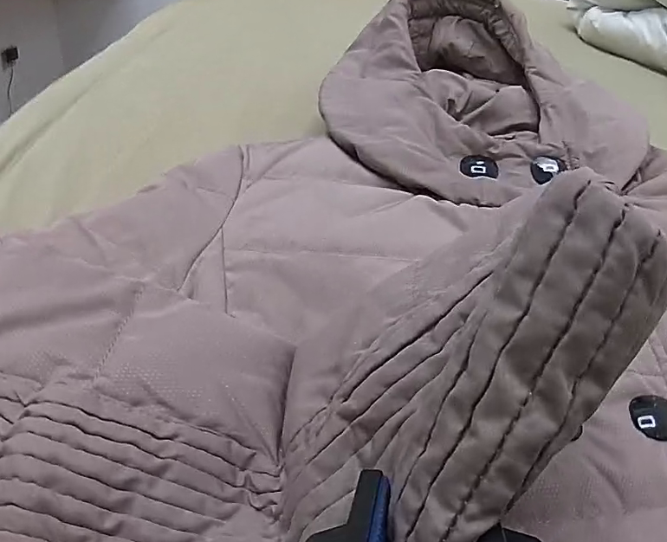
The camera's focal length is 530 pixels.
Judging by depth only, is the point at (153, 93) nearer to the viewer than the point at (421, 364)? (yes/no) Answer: No
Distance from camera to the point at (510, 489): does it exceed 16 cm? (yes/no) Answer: No
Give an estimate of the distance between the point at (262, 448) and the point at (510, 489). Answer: 11.9 cm
